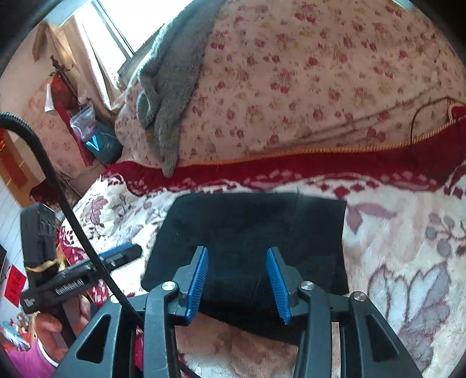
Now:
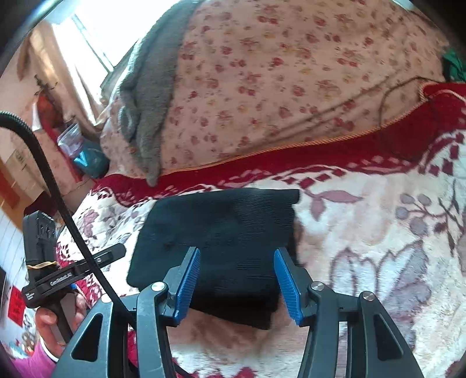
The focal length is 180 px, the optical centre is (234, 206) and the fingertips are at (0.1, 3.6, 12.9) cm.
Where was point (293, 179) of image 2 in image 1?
[326, 186]
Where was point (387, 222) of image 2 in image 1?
[418, 241]
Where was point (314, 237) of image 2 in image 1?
[352, 251]
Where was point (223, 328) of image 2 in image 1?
[252, 343]
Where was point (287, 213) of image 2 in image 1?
[329, 223]
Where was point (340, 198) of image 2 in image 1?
[375, 211]
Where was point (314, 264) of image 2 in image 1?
[354, 279]
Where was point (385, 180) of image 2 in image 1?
[415, 197]
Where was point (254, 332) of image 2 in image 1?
[287, 348]
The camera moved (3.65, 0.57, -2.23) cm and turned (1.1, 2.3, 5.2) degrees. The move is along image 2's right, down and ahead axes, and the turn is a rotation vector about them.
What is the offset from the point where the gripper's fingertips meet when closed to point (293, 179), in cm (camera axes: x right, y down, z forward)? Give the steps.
In image 1: (326, 186)
Lens distortion: too large to triangulate
Estimated depth ~ 29.0 cm
Right of the camera ~ 9.8 cm
Down from the camera ~ -4.5 cm
Offset = (right, down, depth) - fingertips = (9.8, -4.5, 29.0) - (0.1, 3.6, 12.9) = (9.7, -8.1, 16.1) cm
If I closed now, would that point be between the fingertips? no
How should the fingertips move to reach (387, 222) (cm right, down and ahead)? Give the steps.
In image 1: (418, 241)
Lens distortion: too large to triangulate
Estimated depth ~ 15.4 cm
Right of the camera ~ 18.0 cm
Down from the camera ~ 1.8 cm
Offset = (right, down, depth) - fingertips = (18.0, 1.8, 15.4) - (0.1, 3.6, 12.9) = (17.9, -1.8, 2.5) cm
If I closed now, would that point be between the fingertips? no
